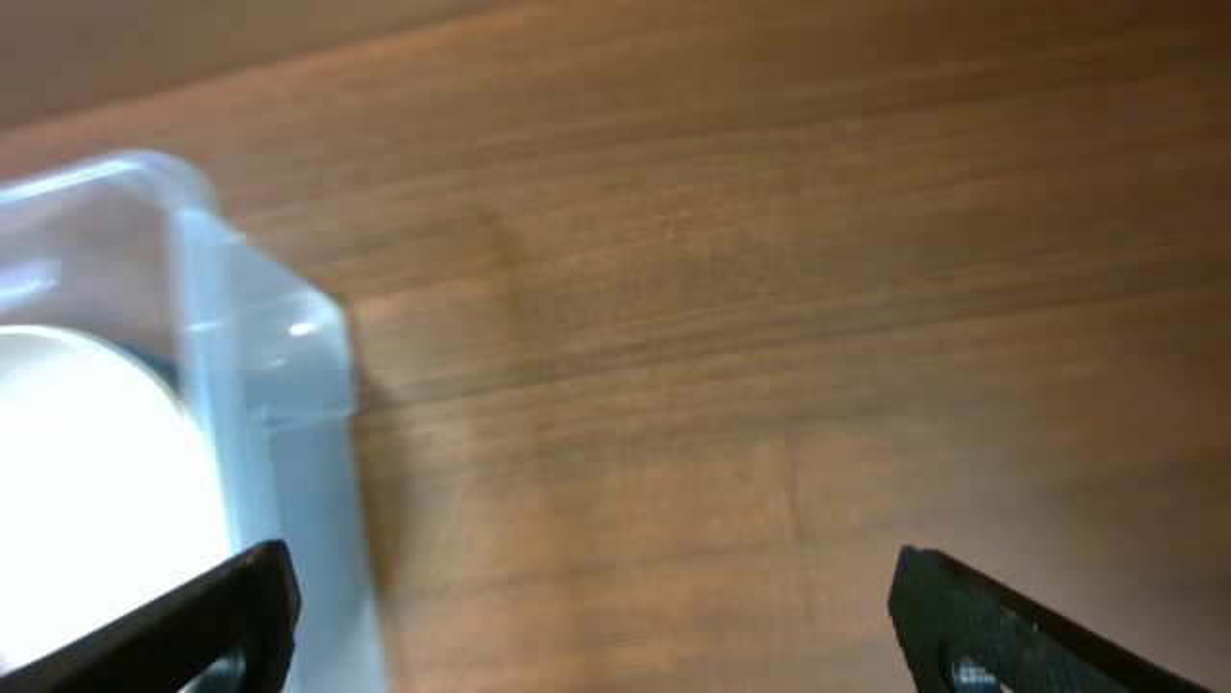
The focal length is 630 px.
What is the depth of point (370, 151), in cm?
36.3
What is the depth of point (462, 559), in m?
0.317
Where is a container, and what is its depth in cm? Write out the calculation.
Pixel: (129, 268)
Edges: (55, 171), (368, 569)
Apparent span = sqrt((368 - 55)**2 + (569 - 171)**2) = 506 px
Physical span ~ 21.5 cm
Distance = focal length * physical span / apparent span = 630 * 21.5 / 506 = 26.8 cm
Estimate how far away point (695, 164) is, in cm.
34.5
